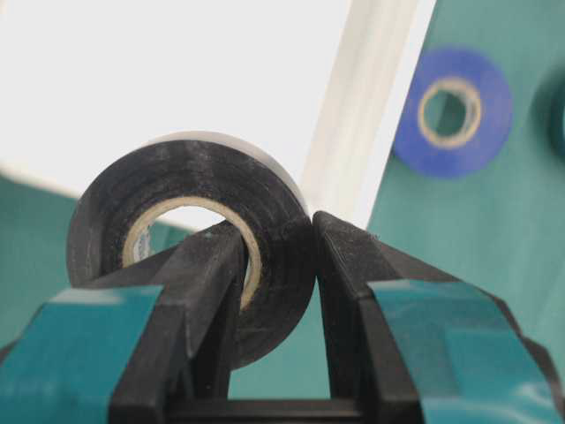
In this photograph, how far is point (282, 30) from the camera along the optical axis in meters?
0.336

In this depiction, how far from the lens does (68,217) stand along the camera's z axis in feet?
1.137

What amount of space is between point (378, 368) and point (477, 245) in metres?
0.309

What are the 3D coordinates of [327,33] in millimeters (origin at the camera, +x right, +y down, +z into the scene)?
(32, -104, 337)

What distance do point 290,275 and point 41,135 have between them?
24.8 cm

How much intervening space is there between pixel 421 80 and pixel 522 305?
6.32 inches

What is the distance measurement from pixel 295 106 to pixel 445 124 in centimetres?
9.4

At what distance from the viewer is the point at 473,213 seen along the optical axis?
1.167 feet

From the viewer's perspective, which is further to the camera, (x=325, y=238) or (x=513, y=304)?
(x=513, y=304)

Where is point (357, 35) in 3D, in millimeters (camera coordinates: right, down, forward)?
(51, -103, 338)

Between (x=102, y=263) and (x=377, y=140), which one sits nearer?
(x=102, y=263)

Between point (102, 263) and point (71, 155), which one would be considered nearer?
point (102, 263)

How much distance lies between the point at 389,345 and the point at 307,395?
31.0 centimetres

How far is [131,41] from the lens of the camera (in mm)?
335

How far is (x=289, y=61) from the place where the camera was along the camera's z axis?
0.339 meters

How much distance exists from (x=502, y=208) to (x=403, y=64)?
121 mm

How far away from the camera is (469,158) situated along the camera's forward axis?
33.3cm

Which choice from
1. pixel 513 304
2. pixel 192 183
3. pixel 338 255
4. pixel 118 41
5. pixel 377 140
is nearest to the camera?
pixel 338 255

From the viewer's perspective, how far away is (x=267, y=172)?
13.5cm

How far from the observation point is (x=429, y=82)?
32.8 cm

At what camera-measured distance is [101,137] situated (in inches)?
13.48

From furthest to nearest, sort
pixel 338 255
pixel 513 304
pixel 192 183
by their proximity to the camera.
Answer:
pixel 513 304
pixel 192 183
pixel 338 255

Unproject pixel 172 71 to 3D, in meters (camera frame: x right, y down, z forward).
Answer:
(-0.061, -0.081, 0.338)
